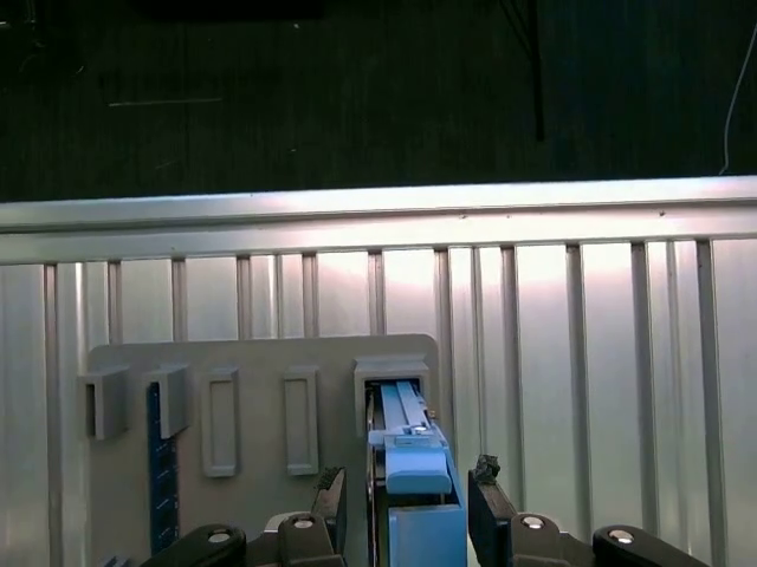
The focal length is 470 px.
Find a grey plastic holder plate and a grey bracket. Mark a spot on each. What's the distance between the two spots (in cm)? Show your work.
Grey plastic holder plate: pixel (253, 454), depth: about 27.0 cm
Grey bracket: pixel (301, 402), depth: about 26.5 cm
Difference in the image plane: about 4.2 cm
Depth difference = 27.0 - 26.5 = 0.5 cm
Distance = sqrt(difference in the image plane^2 + depth difference^2) = sqrt(4.2^2 + 0.5^2) = 4.2 cm
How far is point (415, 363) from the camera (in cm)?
25.8
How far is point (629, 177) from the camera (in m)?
1.114
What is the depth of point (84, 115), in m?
1.111
